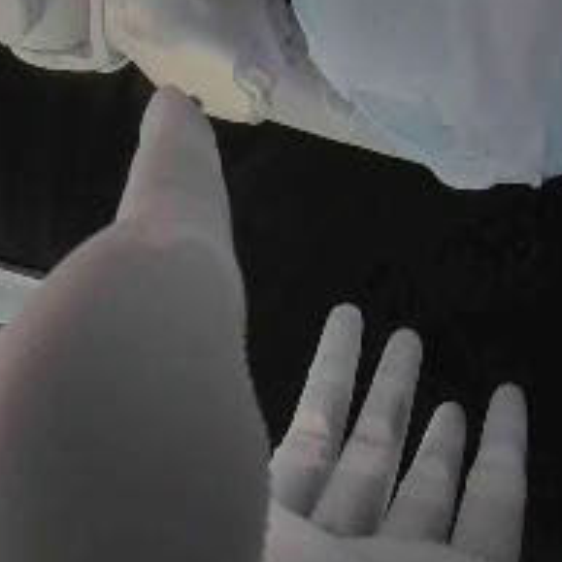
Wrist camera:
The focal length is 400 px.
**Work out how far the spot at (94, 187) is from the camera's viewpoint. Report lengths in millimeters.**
about 1285 millimeters

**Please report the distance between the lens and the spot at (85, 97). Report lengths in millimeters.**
about 1058 millimeters

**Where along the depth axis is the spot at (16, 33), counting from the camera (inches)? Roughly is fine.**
about 8 inches

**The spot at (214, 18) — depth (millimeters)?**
about 196 millimeters

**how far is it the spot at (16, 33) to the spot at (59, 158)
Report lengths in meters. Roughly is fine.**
about 1.15 meters

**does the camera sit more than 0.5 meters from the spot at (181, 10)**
no

